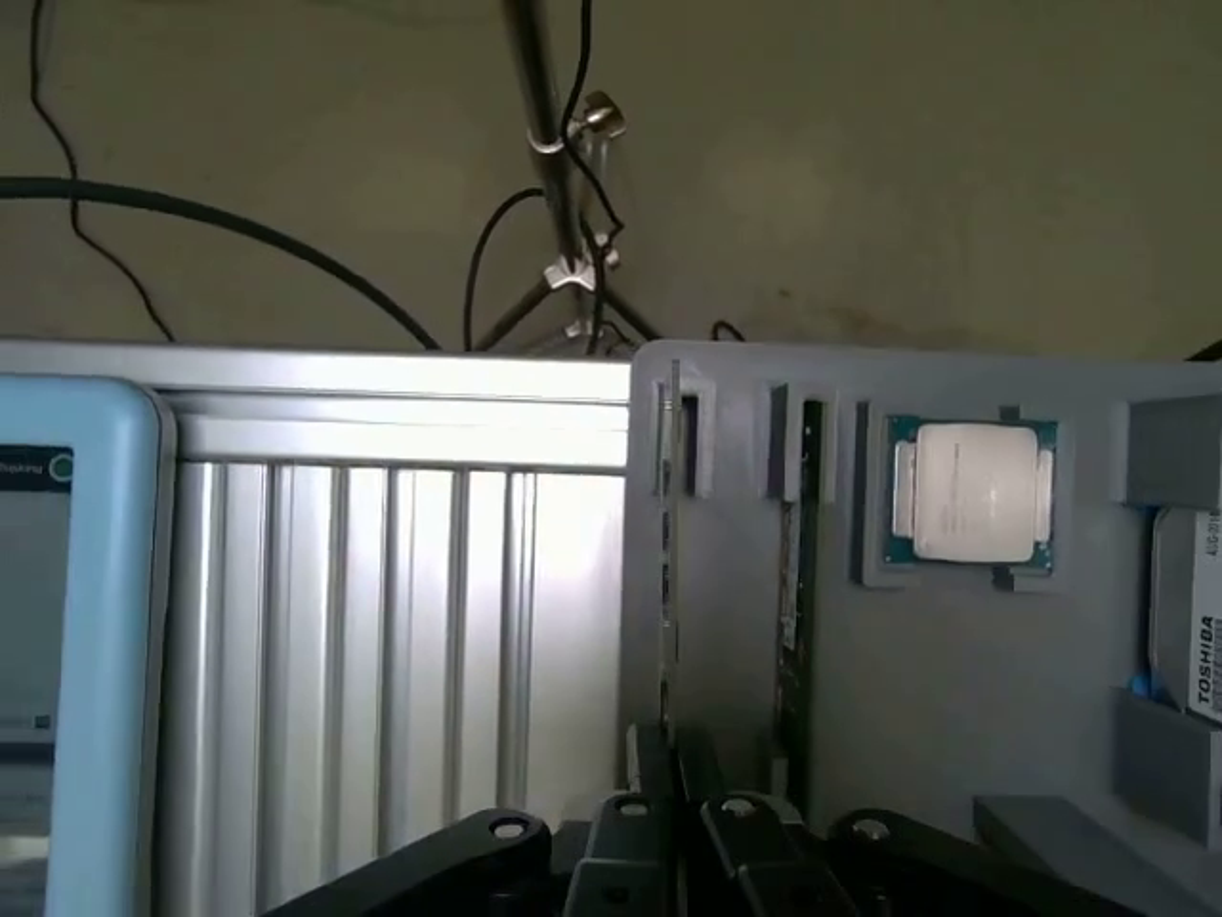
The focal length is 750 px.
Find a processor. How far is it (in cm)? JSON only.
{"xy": [965, 493], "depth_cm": 22.8}
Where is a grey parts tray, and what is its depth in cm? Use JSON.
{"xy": [955, 726], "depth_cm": 24.1}
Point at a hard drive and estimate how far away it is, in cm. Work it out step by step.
Location: (1194, 619)
Endpoints: (1185, 509), (1185, 709)
Apparent size = 709 − 509 = 200 px
True size ≈ 5.9 cm
Distance = focal length × true size ÷ apparent size = 750 × 5.9 ÷ 200 = 22.1 cm
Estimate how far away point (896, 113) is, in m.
1.104
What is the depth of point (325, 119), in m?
1.085
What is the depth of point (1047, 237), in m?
1.105
